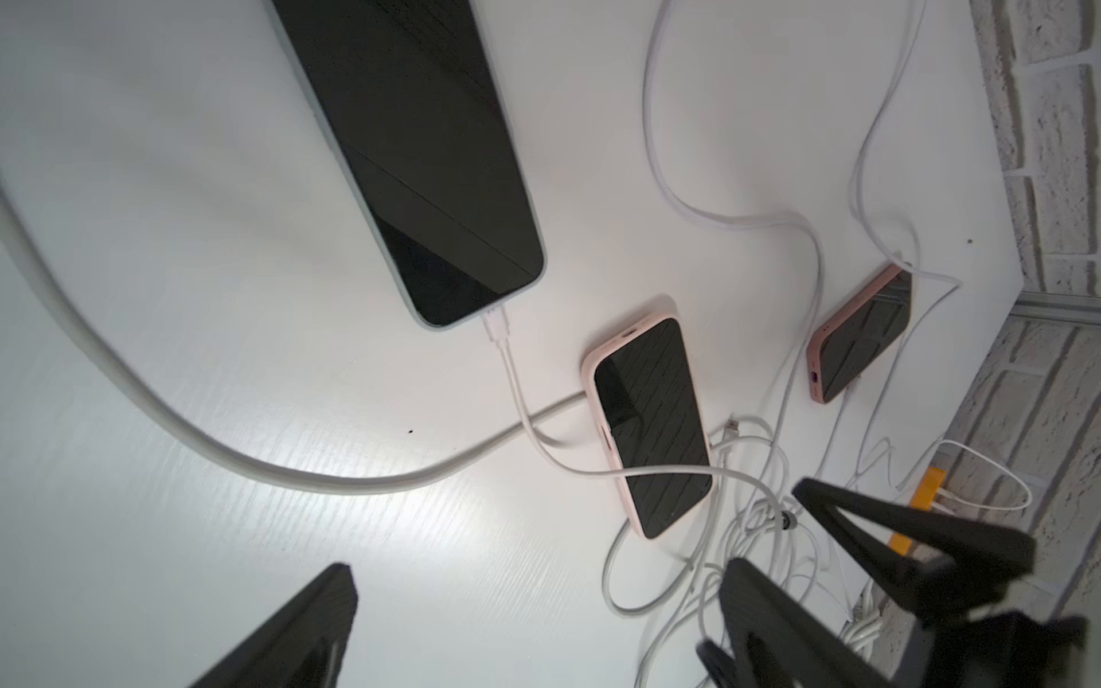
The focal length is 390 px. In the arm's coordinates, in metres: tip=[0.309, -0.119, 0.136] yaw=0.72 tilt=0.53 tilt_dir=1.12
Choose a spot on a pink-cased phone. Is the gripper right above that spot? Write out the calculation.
Pink-cased phone: pixel (636, 331)
Spot straight below the gripper: (430, 397)
Gap right in the picture ~ 0.126 m
Gap up in the picture ~ 0.021 m
Picture right, in the arm's axes = (cos(yaw), sin(yaw)) = (cos(0.72), sin(0.72)) = (0.752, 0.659)
Picture up, in the arm's axes = (-sin(yaw), cos(yaw)) = (-0.659, 0.752)
Move = gap right * picture right + gap up * picture up = 0.126 * (0.752, 0.659) + 0.021 * (-0.659, 0.752) = (0.081, 0.099) m
Goal = tip + move = (0.309, -0.119) + (0.081, 0.099) = (0.390, -0.020) m
Distance to move = sqrt(0.081**2 + 0.099**2) = 0.128 m
Lined up (within 0.02 m)? 0.128 >= 0.02, so no
